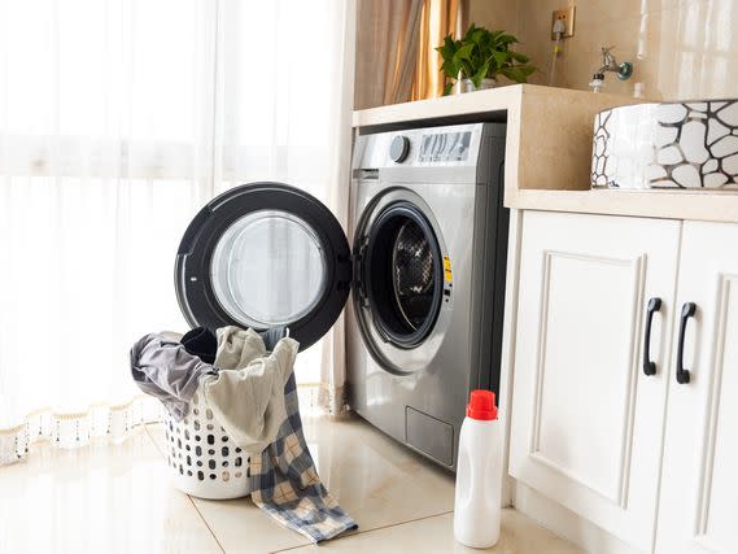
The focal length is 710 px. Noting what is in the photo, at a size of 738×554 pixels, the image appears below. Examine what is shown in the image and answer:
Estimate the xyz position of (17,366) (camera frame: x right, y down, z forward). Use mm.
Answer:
(-1068, 272, 2164)

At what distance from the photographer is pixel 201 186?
235 centimetres

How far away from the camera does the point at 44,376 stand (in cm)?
223

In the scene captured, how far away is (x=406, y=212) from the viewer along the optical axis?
2.18 metres

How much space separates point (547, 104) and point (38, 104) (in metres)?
1.48

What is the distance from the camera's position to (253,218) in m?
2.15

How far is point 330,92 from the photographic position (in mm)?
2536

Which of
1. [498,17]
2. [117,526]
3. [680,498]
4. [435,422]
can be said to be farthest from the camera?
[498,17]

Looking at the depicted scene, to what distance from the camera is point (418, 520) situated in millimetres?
1840

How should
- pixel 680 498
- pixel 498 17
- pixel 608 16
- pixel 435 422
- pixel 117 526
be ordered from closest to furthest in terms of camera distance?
pixel 680 498 < pixel 117 526 < pixel 435 422 < pixel 608 16 < pixel 498 17

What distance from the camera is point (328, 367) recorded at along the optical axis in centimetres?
261

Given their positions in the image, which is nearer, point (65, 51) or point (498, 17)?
point (65, 51)

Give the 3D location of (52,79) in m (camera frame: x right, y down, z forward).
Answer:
(-0.94, -0.58, 2.11)

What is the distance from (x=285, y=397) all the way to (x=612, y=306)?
2.98 ft

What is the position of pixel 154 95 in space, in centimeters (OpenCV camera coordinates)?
(-68, -58, 227)

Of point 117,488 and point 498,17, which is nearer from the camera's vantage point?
point 117,488

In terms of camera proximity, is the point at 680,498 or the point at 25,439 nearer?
the point at 680,498

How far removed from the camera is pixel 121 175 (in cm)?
224

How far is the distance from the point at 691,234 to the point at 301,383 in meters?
1.59

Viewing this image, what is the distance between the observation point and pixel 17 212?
2.14m

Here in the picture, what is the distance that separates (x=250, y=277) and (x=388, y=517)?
82cm

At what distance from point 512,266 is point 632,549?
72 cm

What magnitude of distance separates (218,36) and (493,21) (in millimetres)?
1215
